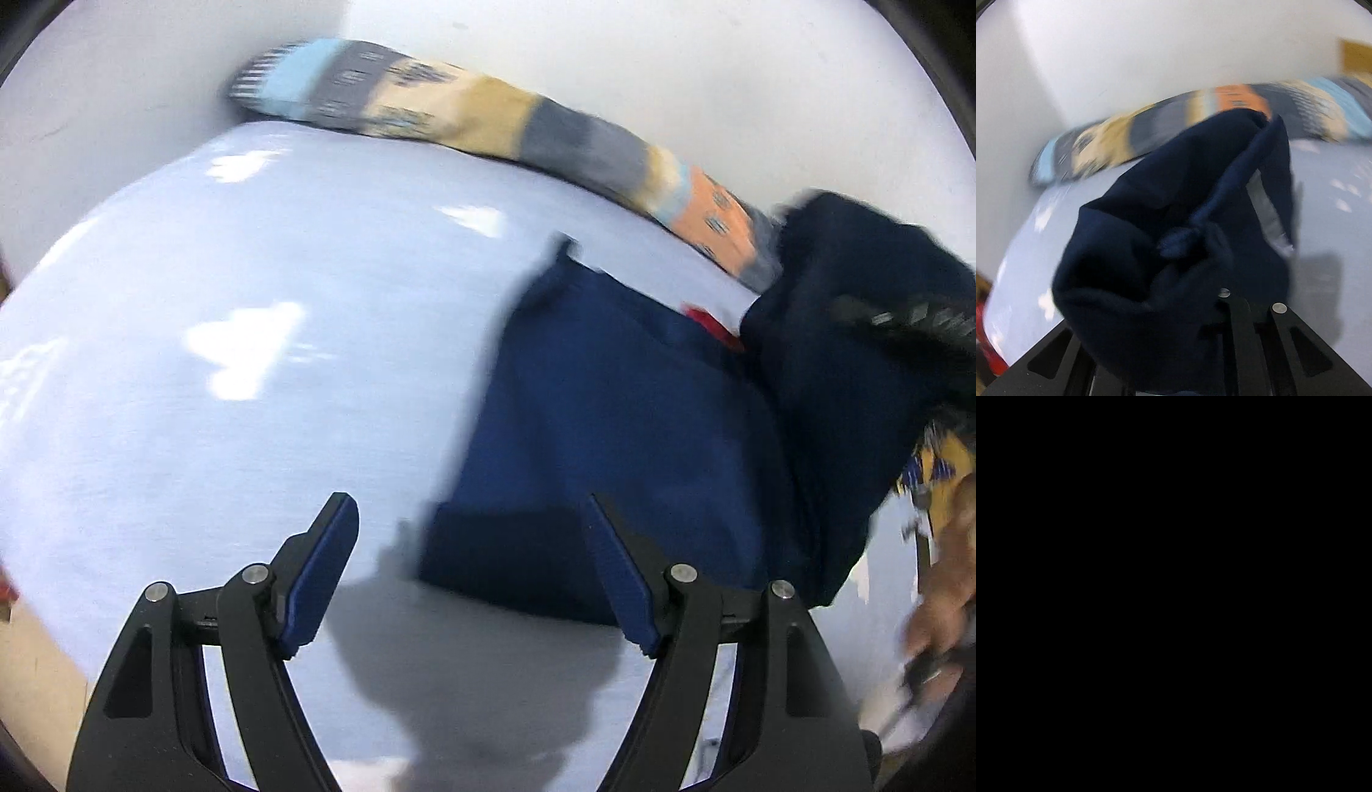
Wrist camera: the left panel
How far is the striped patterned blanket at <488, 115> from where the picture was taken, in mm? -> The striped patterned blanket at <488, 115> sits about 483 mm away.
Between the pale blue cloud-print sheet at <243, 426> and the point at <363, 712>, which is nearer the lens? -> The point at <363, 712>, I think.
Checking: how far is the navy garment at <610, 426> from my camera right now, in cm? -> The navy garment at <610, 426> sits about 23.6 cm away.
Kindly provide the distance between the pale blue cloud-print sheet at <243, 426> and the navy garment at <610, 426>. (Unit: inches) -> Somewhere around 9.0 in.
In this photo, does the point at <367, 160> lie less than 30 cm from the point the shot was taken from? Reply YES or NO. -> NO.
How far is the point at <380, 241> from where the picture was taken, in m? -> About 0.329 m from the camera.
